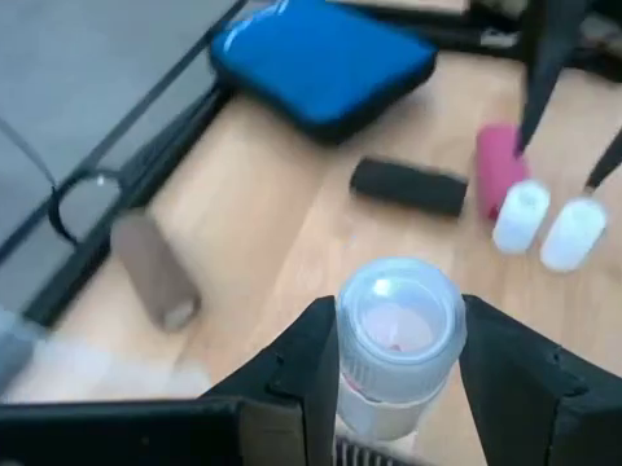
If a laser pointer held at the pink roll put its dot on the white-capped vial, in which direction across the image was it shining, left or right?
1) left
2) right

1

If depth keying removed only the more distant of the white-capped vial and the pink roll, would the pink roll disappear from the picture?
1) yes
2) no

1

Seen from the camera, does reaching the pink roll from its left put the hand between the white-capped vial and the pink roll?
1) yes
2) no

1

